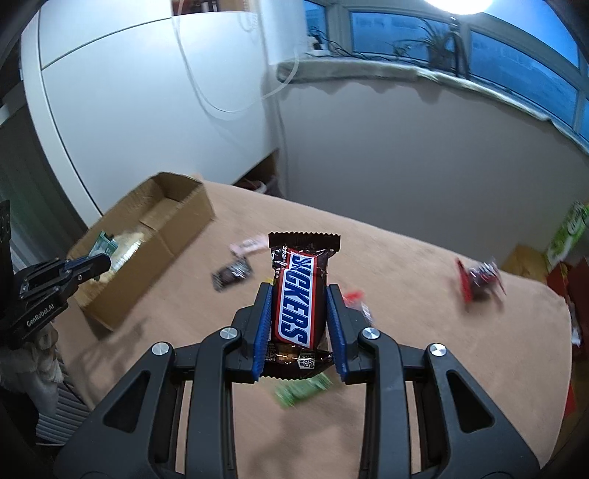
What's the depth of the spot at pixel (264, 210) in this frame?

approx. 13.6 inches

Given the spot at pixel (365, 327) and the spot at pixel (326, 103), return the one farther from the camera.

the spot at pixel (326, 103)

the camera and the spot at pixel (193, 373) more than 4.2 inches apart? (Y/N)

N

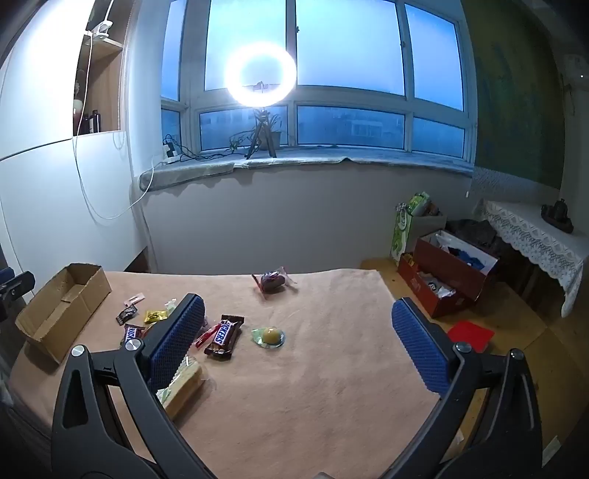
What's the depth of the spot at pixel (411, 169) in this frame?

approx. 32.2 inches

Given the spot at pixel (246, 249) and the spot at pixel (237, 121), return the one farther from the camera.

the spot at pixel (237, 121)

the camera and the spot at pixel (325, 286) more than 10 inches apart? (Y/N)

Y

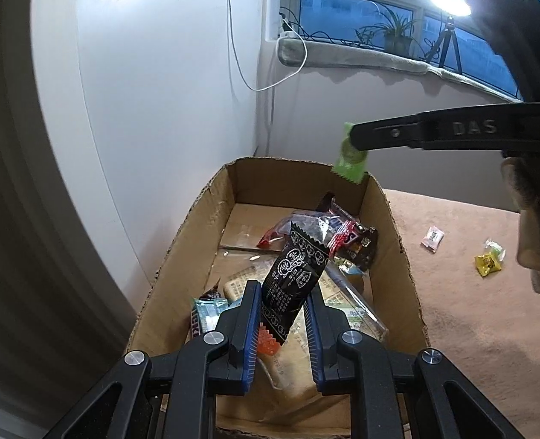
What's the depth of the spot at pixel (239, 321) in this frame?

approx. 3.5 inches

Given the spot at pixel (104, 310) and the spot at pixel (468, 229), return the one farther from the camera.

the spot at pixel (468, 229)

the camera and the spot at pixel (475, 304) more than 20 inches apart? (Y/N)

N

